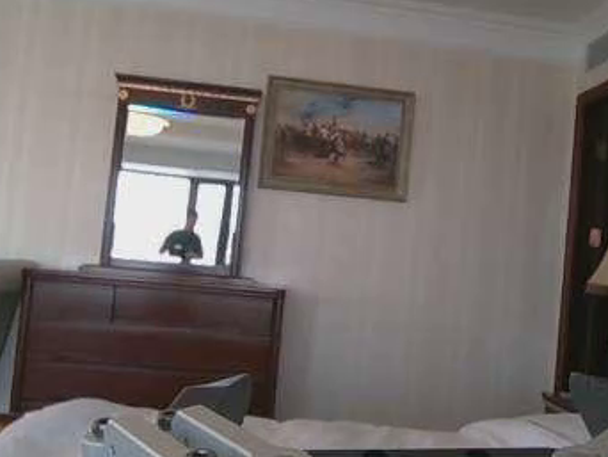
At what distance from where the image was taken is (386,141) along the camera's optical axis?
364.8 centimetres

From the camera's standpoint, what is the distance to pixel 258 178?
359.9 cm

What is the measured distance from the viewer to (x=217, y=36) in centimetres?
361.7

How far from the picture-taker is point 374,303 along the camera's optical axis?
3.620 meters

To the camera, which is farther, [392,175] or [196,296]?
[392,175]

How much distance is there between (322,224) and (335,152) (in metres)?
0.382

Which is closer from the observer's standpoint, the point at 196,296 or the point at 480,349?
the point at 196,296

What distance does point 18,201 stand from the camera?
3.526 metres

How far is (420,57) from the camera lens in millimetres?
3679

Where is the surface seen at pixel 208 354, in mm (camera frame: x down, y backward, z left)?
(549, -3111, 410)

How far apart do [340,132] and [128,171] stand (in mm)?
1068

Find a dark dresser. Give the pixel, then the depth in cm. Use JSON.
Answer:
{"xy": [150, 345], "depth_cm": 309.7}

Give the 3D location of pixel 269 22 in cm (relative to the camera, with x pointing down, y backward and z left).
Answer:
(-106.0, -363.4, 17.5)

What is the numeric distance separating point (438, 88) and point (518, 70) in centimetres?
46.1

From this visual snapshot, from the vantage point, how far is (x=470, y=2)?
3.550m

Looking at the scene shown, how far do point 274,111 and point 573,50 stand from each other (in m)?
1.662

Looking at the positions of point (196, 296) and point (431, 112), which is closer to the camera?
point (196, 296)

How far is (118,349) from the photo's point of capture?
3.089 metres
